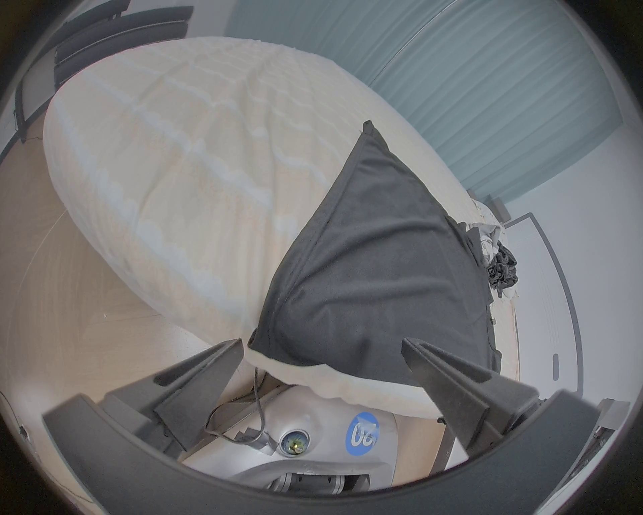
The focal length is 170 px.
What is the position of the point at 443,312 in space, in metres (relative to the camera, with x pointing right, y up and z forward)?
(0.178, -0.079, 0.210)

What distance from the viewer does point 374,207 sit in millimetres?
206

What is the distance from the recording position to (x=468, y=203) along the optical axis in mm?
908

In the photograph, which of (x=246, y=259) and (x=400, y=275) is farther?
(x=400, y=275)

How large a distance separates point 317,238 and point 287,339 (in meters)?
0.08

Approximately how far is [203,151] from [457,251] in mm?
485

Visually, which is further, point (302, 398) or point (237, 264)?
point (302, 398)

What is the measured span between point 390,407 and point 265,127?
0.38m

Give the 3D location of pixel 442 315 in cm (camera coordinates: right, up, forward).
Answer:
(17.3, -8.1, 20.6)

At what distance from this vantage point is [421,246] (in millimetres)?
232

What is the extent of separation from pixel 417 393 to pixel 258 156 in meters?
0.33

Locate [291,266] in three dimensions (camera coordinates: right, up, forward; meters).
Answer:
(-0.021, -0.006, 0.125)

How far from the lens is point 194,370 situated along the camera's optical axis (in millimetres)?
52

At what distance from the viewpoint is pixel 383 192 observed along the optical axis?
0.766ft

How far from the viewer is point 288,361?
11.2cm

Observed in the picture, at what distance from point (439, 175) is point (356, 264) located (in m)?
0.76

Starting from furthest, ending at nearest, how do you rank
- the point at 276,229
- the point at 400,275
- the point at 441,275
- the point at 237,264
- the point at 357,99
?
the point at 357,99, the point at 441,275, the point at 400,275, the point at 276,229, the point at 237,264

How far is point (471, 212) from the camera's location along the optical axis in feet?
2.71

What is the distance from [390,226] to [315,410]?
12.45 inches

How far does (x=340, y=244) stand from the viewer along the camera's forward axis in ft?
0.49

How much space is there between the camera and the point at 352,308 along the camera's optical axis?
0.443 ft

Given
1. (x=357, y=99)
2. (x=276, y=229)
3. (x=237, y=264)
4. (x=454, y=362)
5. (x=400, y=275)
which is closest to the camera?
(x=454, y=362)

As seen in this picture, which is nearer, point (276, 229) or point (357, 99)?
point (276, 229)
